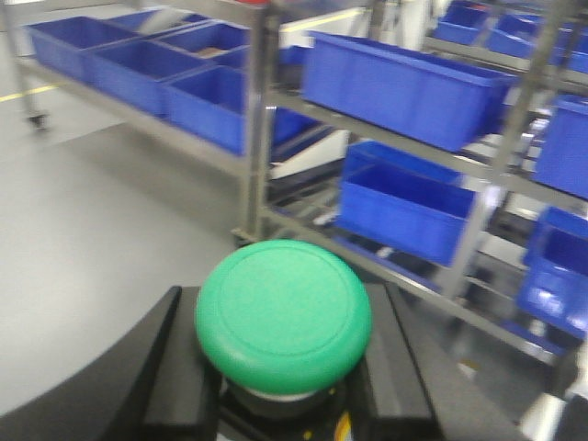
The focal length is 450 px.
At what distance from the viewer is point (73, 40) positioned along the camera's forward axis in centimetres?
223.6

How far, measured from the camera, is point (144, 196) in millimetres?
1955

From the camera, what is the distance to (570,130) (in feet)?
2.930

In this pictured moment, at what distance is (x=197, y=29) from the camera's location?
88.02 inches

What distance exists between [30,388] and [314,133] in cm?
121.9

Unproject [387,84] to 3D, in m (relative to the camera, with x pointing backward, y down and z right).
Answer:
(-1.065, -0.270, 0.246)

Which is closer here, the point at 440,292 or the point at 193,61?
the point at 440,292

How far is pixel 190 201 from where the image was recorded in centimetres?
194.3

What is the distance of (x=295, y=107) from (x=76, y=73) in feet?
3.775

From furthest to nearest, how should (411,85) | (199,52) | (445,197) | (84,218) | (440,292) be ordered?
(199,52)
(84,218)
(445,197)
(440,292)
(411,85)

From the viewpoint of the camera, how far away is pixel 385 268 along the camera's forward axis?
1.306 metres

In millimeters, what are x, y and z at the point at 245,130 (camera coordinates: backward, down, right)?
(-1408, -216, -112)

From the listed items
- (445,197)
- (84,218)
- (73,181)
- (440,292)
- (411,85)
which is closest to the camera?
(411,85)

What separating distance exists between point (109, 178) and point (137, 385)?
2.114m

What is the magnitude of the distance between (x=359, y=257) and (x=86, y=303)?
2.842 ft

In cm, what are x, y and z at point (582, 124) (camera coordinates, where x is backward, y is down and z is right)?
(-87.8, -14.4, 57.7)

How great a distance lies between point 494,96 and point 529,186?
212 mm

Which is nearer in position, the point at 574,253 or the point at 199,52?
the point at 574,253

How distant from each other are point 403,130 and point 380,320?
1035 millimetres

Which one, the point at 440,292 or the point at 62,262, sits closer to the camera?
the point at 440,292

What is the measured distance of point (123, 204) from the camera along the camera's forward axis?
1895 mm

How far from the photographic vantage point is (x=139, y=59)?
2.042 m

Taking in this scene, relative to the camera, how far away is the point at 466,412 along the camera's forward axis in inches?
2.86
